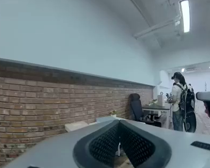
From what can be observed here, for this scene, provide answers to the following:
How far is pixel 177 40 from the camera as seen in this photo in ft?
7.486

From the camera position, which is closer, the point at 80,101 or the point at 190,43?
the point at 80,101

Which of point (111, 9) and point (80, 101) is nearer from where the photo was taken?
point (80, 101)

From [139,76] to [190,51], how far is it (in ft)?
8.537

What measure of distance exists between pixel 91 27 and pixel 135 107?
1750 mm

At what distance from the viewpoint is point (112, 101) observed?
1441 millimetres

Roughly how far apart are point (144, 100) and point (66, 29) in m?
2.623

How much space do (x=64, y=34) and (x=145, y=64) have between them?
2366 millimetres

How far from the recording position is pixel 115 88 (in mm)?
1509

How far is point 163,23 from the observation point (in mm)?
1315

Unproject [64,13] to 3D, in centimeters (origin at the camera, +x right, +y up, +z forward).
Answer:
(-56.0, 88.4, 80.1)

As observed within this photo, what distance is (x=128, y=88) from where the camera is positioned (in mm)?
1794

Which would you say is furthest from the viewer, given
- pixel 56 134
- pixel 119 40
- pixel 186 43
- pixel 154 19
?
pixel 186 43

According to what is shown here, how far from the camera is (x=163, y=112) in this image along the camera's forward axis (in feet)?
9.844

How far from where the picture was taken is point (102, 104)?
127.8 cm

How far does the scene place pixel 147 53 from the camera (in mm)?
2685

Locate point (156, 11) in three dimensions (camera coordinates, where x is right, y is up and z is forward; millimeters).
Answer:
(1317, 2003, 1433)
